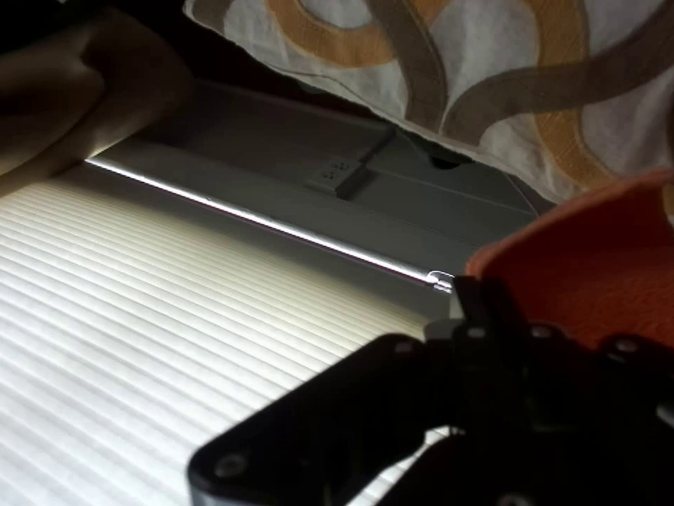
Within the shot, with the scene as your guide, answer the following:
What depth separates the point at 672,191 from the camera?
232mm

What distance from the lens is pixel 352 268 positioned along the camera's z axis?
68.4 cm

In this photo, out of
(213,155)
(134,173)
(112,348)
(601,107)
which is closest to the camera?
(601,107)

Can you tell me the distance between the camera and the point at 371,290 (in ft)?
2.14

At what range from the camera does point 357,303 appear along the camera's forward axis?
640mm

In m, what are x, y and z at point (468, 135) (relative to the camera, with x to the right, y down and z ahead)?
(0.070, -0.062, 0.268)

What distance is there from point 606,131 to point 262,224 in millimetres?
583

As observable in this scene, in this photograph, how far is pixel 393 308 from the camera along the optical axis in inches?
24.83

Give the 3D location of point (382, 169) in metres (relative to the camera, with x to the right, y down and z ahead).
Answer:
(0.090, -0.165, 1.007)

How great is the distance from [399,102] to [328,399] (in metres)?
0.21

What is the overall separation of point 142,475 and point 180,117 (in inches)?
33.00

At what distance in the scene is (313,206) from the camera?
84.4 centimetres

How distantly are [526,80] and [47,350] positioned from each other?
593 mm

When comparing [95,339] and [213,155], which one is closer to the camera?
[95,339]

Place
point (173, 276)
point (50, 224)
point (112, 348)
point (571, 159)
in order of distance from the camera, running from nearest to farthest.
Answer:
point (571, 159) < point (112, 348) < point (173, 276) < point (50, 224)

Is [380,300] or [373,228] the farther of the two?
[373,228]

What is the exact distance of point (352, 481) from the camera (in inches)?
4.17

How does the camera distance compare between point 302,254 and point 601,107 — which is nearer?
point 601,107

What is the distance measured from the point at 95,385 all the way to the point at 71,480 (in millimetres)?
103

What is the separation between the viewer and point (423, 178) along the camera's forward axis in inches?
38.53

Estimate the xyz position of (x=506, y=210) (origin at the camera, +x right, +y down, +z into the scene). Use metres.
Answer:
(0.303, -0.076, 0.897)

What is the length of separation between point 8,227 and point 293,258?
16.73 inches

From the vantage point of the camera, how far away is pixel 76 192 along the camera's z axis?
852mm
